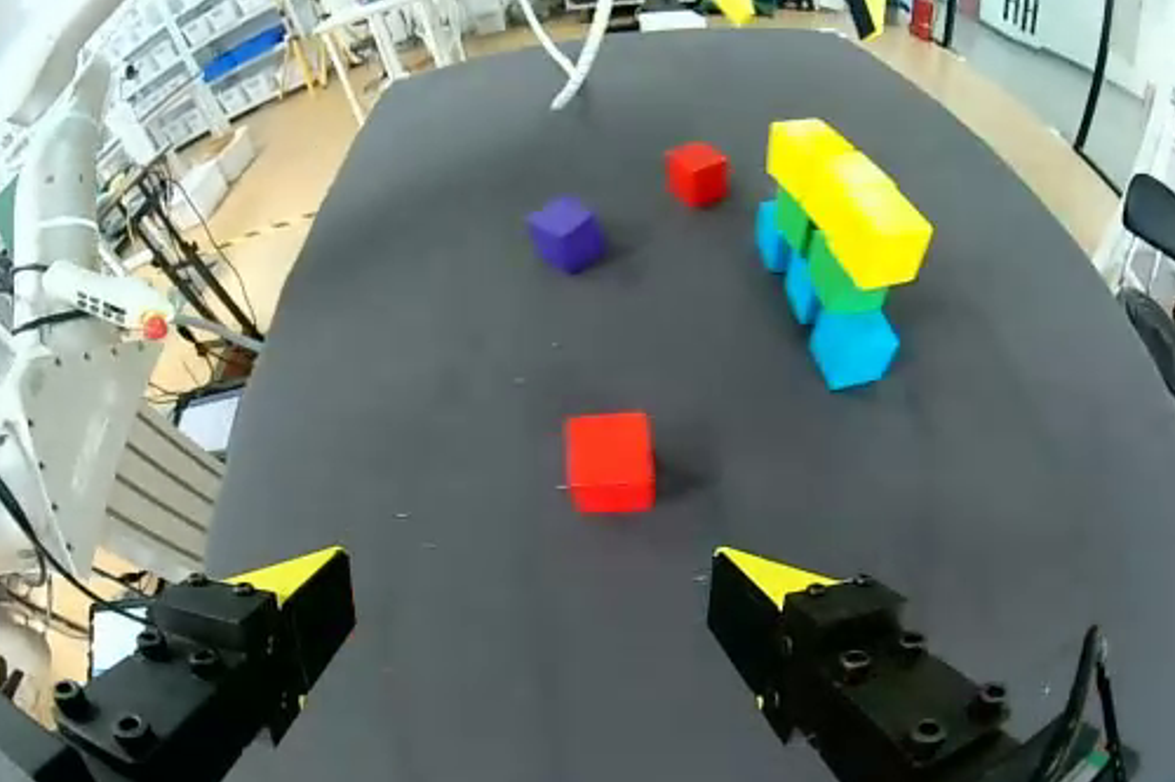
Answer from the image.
**Should the red cube at column 609, row 447 go down or up in the frame in order to reach the purple cube at column 567, row 233?**
Up

**Which horizontal direction in the frame leads the red cube at column 609, row 447 to the blue cube at column 854, row 346?**
Right

**Toward the red cube at column 609, row 447 in the image: is the green cube at column 840, row 294 moved up or down?**
Down

**In terms of the image's left and right, which way does the purple cube at column 567, row 233 go to reach the green cube at column 840, row 294?**
Right

**Is the red cube at column 609, row 447 skinnier than 7 cm? True or false?**
True

